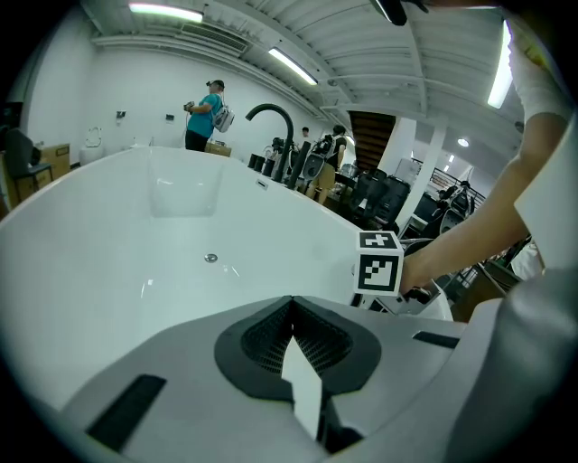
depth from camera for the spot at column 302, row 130 I'd estimate 3.703 m.
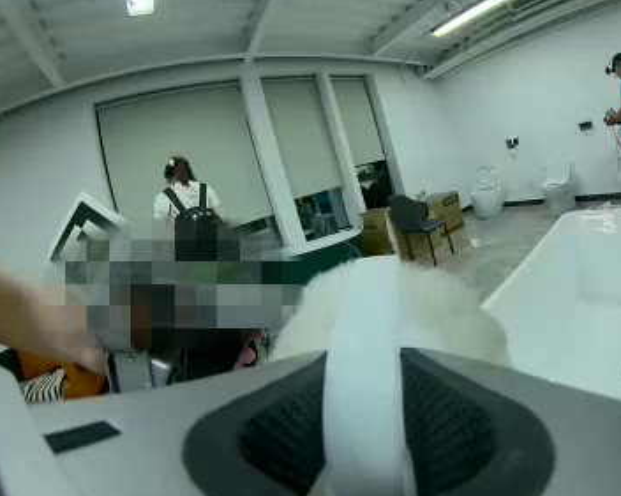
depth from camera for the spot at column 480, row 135 I'd estimate 3.319 m.
